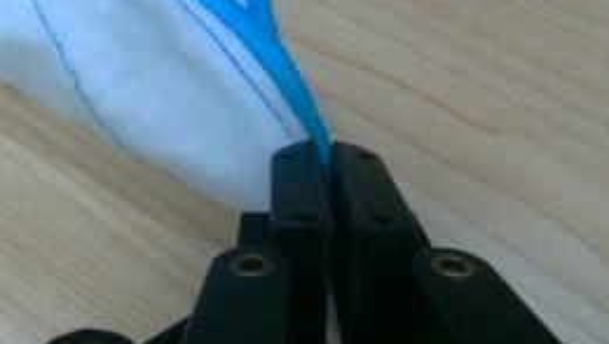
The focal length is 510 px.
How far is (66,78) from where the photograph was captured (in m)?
0.120

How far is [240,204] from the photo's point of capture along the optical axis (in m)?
0.102

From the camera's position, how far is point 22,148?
12.2cm

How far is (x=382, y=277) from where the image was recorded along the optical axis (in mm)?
77

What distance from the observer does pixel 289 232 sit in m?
0.076

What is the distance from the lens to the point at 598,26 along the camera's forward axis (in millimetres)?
161

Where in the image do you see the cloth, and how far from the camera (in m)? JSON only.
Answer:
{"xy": [66, 3], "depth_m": 0.122}

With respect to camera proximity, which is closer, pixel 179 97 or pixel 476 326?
pixel 476 326

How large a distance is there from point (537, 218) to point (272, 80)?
0.243 feet

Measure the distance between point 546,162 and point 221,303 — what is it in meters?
0.107

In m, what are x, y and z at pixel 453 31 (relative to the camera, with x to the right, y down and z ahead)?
(0.044, -0.042, 0.154)

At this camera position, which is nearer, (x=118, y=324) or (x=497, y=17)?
(x=118, y=324)

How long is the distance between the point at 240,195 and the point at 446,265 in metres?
0.044

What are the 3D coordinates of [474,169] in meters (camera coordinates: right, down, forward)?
(0.044, -0.001, 0.135)

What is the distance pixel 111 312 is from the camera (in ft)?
0.356

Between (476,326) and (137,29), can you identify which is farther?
(137,29)

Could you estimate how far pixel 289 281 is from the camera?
68 millimetres
